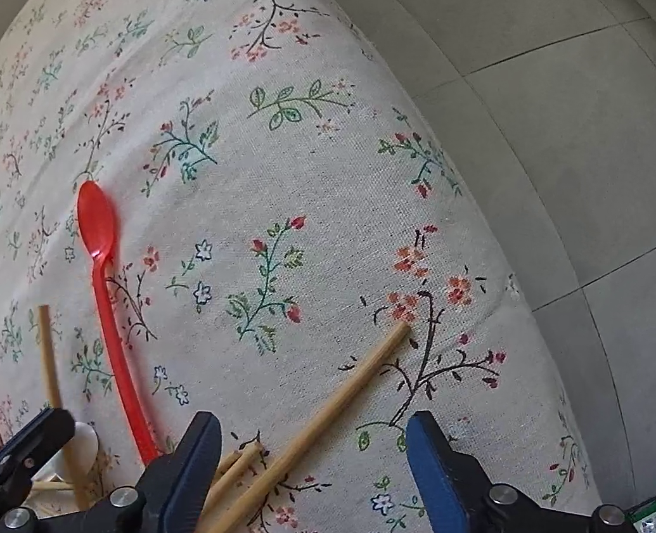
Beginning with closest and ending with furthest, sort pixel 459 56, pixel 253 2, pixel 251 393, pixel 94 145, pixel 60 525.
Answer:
pixel 60 525 < pixel 251 393 < pixel 253 2 < pixel 94 145 < pixel 459 56

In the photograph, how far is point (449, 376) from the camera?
0.405ft

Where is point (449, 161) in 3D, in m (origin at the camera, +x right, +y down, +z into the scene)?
(0.053, -0.047, 0.163)

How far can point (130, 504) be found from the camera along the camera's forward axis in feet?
0.209

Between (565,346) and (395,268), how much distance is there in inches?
14.61

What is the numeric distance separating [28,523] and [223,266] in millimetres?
121

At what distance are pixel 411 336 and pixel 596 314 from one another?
1.247ft

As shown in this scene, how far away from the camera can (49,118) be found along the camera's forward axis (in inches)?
9.00

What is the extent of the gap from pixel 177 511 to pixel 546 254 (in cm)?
45.0

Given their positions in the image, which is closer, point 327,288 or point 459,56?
point 327,288

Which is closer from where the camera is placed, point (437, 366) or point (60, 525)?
point (60, 525)

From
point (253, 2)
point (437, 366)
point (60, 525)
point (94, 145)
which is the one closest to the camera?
point (60, 525)

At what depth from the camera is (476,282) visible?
12.7 centimetres

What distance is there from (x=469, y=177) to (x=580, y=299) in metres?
0.196

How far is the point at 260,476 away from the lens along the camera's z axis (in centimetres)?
14.2

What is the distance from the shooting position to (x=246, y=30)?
0.546ft

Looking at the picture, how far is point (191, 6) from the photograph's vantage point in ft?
0.602

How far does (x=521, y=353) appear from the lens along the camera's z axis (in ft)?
0.398

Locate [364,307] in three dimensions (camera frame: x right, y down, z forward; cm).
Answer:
(1.3, 1.4, 13.6)

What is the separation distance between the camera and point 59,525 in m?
0.056

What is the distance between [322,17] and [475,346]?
0.163 meters

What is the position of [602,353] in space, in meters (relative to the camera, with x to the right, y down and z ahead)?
(0.327, 0.091, 0.369)

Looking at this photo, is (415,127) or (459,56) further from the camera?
(459,56)
